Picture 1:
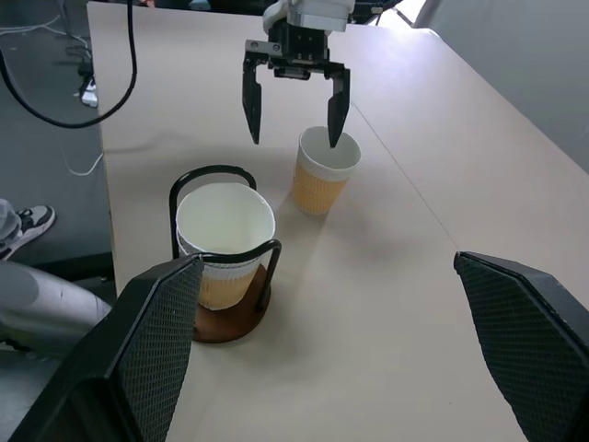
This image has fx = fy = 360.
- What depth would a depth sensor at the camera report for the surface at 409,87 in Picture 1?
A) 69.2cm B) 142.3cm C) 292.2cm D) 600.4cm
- A) 69.2cm
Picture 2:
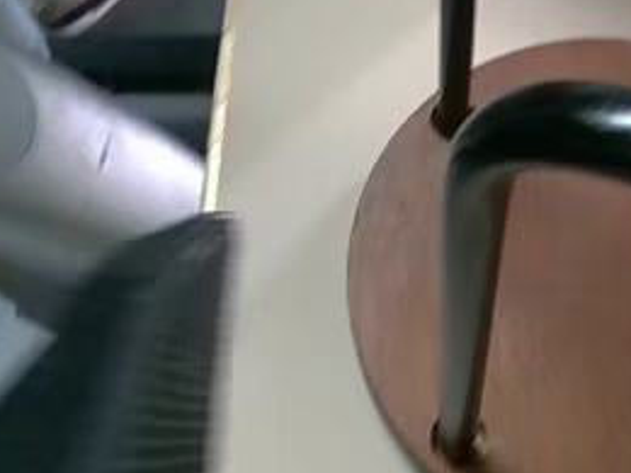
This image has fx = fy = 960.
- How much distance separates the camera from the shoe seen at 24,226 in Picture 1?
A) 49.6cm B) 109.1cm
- B) 109.1cm
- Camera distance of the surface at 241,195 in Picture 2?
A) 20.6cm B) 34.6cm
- A) 20.6cm
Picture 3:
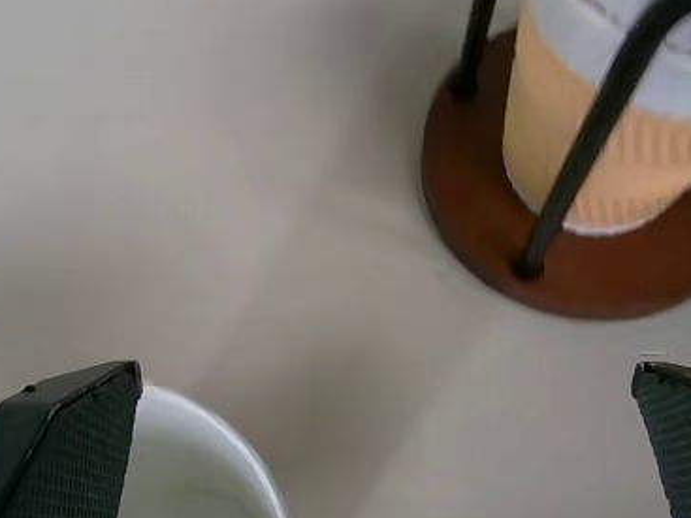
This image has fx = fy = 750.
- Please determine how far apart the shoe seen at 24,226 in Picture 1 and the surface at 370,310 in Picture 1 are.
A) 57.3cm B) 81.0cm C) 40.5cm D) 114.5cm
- D) 114.5cm
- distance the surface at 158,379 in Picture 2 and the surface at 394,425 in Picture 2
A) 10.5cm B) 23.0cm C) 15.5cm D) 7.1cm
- A) 10.5cm
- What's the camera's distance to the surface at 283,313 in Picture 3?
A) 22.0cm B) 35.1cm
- A) 22.0cm
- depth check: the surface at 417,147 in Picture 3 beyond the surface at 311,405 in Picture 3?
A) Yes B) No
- A) Yes
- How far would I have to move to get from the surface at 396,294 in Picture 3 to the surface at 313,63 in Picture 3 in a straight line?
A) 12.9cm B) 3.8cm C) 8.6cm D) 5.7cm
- C) 8.6cm
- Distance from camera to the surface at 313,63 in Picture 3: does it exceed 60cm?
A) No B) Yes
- A) No
